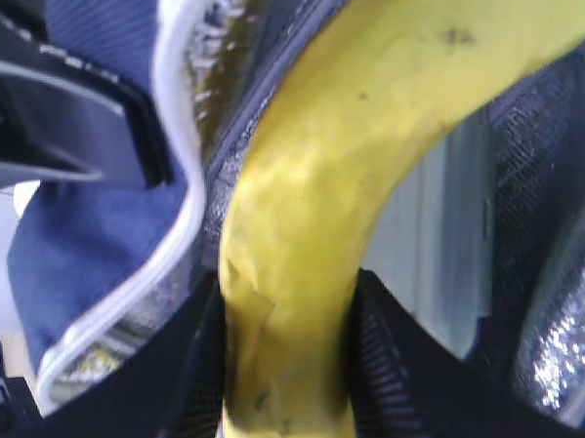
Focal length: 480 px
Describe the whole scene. A yellow banana with a few brown marks runs from the top right down to the bottom of the view, where two black gripper fingers sit on either side of it. Behind it is dark, textured fabric with a pale, flat-looking object partly hidden. On the left there is blue fabric with white edging and a black plastic piece that looks like a buckle.
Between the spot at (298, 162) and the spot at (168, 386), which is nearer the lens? Going with the spot at (168, 386).
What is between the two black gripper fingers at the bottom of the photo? The lower end of a yellow banana is between the gripper fingers.
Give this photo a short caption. Gripper at a banana over dark fabric
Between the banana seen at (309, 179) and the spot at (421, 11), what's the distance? Around 37 mm.
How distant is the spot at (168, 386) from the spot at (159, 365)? ~7 mm
